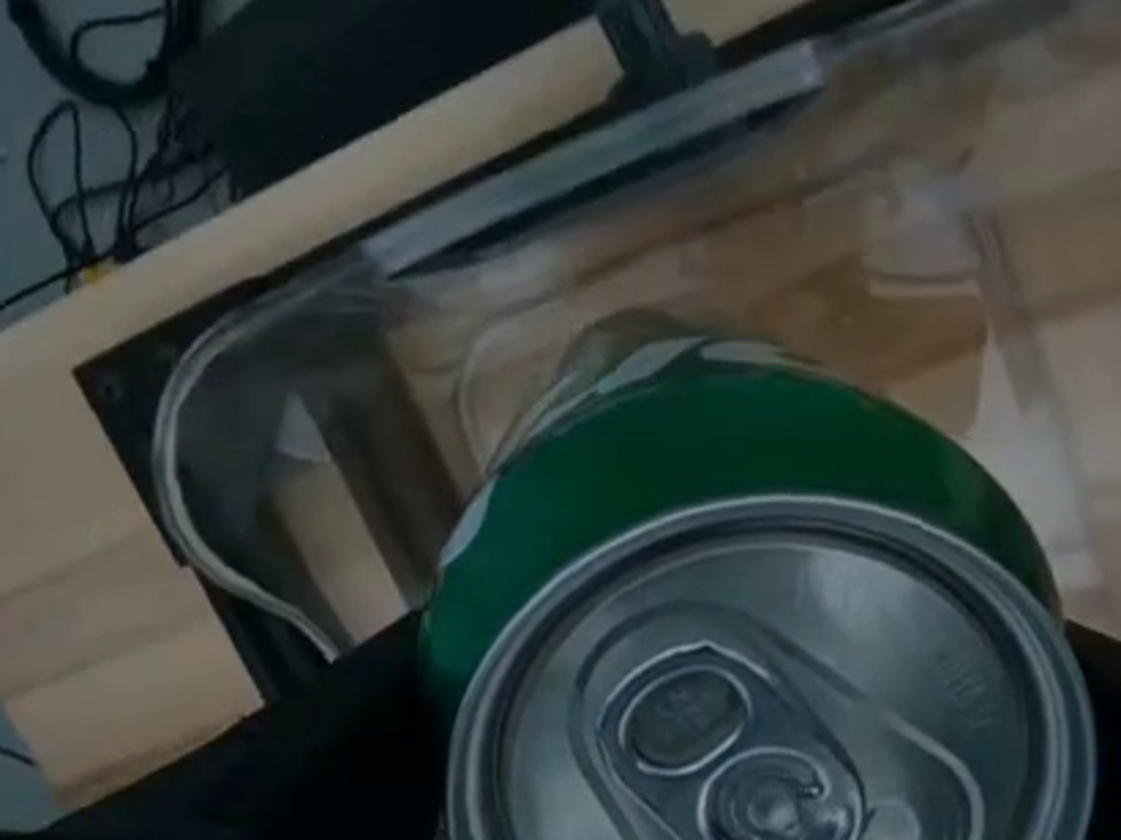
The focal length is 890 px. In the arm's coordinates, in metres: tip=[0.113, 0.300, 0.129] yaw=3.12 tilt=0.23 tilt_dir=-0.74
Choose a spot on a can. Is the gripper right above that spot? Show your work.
Can: at (740, 683)
Going straight down, the gripper lands at: (704, 653)
Gap right in the picture: about 0.006 m
Gap up in the picture: about 0.010 m (measured parallel to the ground, though from here the point appears below the landing spot)
Picture right, in the arm's axes = (cos(yaw), sin(yaw)) = (cos(3.12), sin(3.12)) = (-1.000, 0.022)
Picture up, in the arm's axes = (-sin(yaw), cos(yaw)) = (-0.022, -1.000)
Move = gap right * picture right + gap up * picture up = 0.006 * (-1.000, 0.022) + 0.010 * (-0.022, -1.000) = (-0.006, -0.010) m
Goal = tip + move = (0.113, 0.300) + (-0.006, -0.010) = (0.107, 0.290) m
Distance to move = sqrt((-0.006)^2 + (-0.010)^2) = 0.012 m
Lined up (within 0.02 m)? 0.012 < 0.02, so yes
